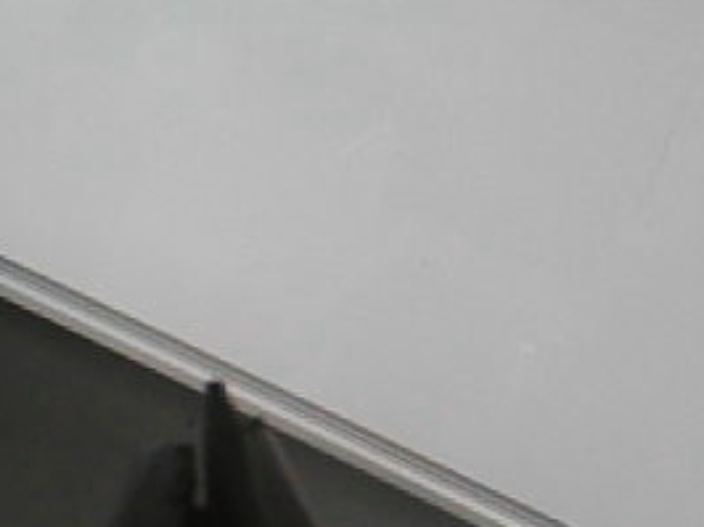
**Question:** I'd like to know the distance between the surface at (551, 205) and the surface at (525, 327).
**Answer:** Roughly 49 millimetres.

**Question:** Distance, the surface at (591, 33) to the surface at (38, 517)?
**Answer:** Just about 913 millimetres.

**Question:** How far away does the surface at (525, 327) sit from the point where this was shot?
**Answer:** Close to 446 millimetres.

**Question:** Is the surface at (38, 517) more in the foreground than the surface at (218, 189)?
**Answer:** nope

